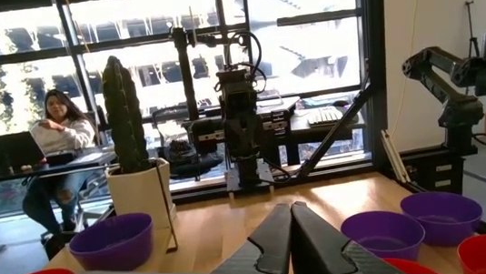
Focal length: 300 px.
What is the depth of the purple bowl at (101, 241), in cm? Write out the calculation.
Physical size ≈ 12.2 cm
Edge pixels: (71, 242), (152, 242)
Size in pixels = 152 − 71 = 81 px
Distance = focal length × physical size / size in pixels = 300 × 12.2 / 81 = 45.2 cm
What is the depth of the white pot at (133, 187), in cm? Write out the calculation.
Physical size ≈ 11.6 cm
Edge pixels: (113, 204), (170, 192)
Size in pixels = √((170 − 113)² + (204 − 192)²) = 58 px
Distance = focal length × physical size / size in pixels = 300 × 11.6 / 58 = 60.0 cm
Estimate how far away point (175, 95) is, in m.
3.14
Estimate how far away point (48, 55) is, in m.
2.91
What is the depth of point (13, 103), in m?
2.97
